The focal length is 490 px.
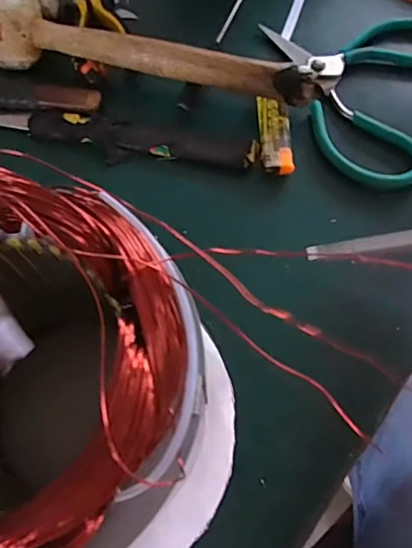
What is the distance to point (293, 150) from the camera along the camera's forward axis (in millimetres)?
374

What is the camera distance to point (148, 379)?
0.492 ft

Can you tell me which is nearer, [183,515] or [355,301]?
[183,515]

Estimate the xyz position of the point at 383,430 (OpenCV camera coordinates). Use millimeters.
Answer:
(177, 157, 491)

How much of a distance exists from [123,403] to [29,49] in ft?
1.16

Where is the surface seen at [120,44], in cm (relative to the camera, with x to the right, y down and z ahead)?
(-6.6, -17.9, 37.9)

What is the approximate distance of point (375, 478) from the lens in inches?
19.44

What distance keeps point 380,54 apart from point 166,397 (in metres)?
0.36

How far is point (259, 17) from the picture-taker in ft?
1.41

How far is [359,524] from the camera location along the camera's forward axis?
1.663 ft

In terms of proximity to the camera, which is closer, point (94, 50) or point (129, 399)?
point (129, 399)

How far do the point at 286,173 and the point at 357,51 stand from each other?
0.13 meters

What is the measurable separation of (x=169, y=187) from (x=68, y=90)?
0.12 metres

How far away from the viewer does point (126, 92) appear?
41.3 centimetres

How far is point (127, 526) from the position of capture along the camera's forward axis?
0.17 meters

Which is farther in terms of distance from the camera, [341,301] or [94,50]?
[94,50]

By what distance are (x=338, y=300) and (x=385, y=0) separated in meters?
0.29

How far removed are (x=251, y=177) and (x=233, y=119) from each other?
53 mm

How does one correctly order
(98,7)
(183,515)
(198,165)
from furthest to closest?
1. (98,7)
2. (198,165)
3. (183,515)

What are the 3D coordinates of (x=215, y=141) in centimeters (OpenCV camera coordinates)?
(0.7, -10.2, 37.7)

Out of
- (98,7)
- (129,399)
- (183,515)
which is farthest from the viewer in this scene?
(98,7)

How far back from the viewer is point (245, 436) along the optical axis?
0.30m

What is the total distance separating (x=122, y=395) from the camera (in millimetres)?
144
